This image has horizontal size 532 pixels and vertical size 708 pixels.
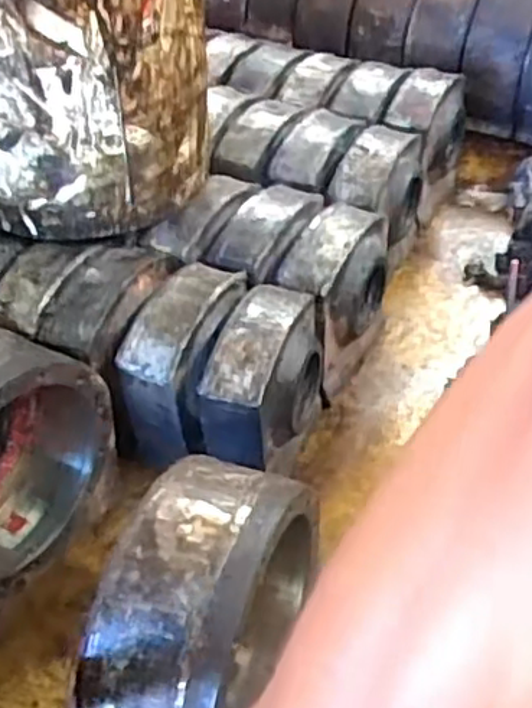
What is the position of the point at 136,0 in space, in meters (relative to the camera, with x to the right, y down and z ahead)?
(-0.107, -0.292, 0.688)

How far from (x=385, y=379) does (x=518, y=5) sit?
0.635 metres

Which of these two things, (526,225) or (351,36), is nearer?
(526,225)

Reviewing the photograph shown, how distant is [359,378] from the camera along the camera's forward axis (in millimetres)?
968

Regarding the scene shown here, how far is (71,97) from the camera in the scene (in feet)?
2.361

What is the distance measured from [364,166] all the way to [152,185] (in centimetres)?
25.7

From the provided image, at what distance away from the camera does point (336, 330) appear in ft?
2.773

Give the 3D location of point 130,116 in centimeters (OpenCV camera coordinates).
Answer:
(-12.3, -21.6, 75.5)

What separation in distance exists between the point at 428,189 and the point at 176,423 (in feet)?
1.769

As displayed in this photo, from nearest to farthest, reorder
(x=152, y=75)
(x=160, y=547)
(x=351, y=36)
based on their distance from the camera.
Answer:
(x=160, y=547) < (x=152, y=75) < (x=351, y=36)

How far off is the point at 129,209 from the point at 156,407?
0.204 meters

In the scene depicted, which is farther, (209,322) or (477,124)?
(477,124)

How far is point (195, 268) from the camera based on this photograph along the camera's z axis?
81.1 centimetres

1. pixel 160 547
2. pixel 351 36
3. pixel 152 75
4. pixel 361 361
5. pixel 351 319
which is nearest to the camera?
pixel 160 547

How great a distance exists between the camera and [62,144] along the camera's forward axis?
2.473ft

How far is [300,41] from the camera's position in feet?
4.459

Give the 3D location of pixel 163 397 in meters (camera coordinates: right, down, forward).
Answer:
(-0.093, 0.039, 0.751)

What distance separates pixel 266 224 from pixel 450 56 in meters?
0.560

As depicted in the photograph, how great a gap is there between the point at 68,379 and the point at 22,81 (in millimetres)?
256

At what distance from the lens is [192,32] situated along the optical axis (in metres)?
0.761

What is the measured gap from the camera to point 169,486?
558 millimetres

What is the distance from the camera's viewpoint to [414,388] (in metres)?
0.930

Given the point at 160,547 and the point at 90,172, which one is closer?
the point at 160,547
